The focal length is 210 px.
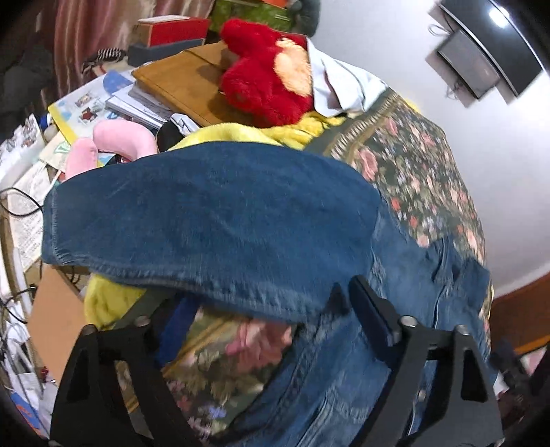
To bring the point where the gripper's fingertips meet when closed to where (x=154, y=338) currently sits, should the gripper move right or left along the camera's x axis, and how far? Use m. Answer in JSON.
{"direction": "left", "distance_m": 0.043}

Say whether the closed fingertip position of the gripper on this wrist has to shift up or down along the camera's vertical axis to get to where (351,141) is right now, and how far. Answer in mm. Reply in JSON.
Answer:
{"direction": "up", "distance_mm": 158}

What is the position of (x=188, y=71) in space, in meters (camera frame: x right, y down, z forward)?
(-0.181, -0.314, 0.332)

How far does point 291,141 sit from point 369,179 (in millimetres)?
133

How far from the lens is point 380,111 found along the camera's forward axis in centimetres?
46.6

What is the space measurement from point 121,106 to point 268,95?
0.312 metres

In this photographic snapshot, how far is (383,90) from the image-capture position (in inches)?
20.68

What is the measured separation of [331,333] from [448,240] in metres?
0.318

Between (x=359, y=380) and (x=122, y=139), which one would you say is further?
(x=122, y=139)

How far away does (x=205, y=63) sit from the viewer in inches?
14.27

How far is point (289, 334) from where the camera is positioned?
0.149 m

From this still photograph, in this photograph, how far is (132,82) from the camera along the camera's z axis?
1.133ft

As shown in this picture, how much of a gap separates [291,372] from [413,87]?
61.28 inches

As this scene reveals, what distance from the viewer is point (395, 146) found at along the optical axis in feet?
1.347

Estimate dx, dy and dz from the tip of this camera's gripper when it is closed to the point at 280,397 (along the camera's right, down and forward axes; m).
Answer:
(0.004, 0.112, 0.001)

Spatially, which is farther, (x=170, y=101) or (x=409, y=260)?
(x=170, y=101)

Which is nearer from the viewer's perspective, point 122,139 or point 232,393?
point 232,393

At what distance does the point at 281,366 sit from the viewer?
0.142 metres

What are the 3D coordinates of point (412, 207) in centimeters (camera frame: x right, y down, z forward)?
(26.0, -2.7, 33.9)

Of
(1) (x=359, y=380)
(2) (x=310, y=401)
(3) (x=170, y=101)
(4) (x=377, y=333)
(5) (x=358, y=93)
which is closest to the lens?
(4) (x=377, y=333)

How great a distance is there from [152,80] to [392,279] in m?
0.517

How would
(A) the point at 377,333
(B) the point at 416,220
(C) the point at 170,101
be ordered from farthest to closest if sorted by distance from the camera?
(B) the point at 416,220, (C) the point at 170,101, (A) the point at 377,333

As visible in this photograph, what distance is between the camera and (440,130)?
0.545 meters

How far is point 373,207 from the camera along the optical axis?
0.219 m

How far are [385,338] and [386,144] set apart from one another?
440mm

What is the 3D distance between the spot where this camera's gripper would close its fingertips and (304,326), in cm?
5.6

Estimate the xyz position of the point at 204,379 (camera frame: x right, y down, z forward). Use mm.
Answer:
(-58, 128, 129)
